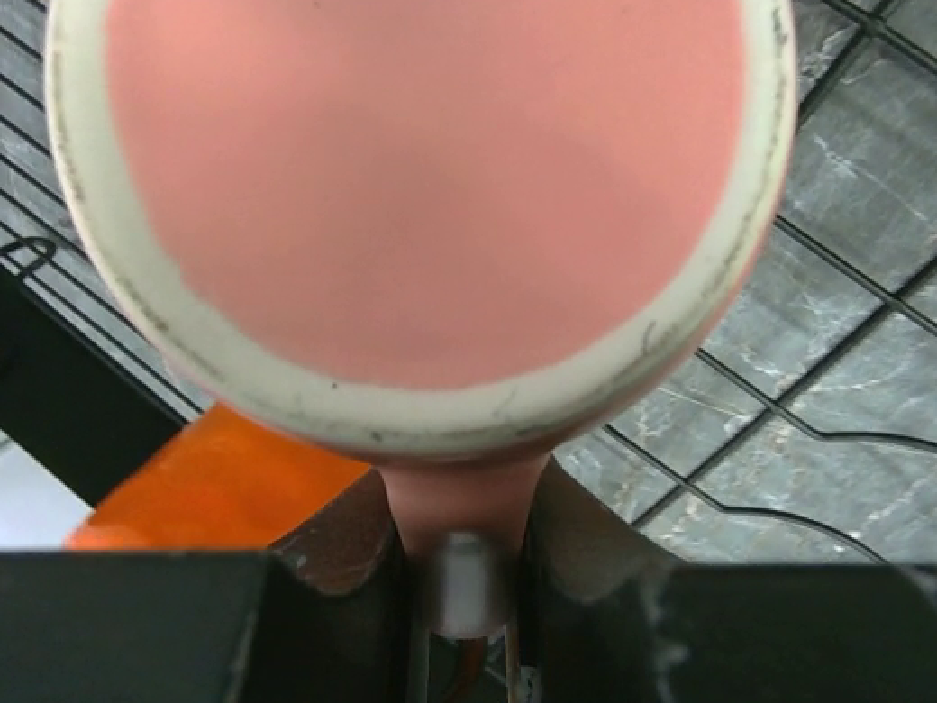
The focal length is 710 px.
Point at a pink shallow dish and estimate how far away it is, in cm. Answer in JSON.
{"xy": [422, 172], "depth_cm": 6.3}
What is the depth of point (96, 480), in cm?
25.7
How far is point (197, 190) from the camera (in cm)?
6.3
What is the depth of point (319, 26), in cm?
6.5
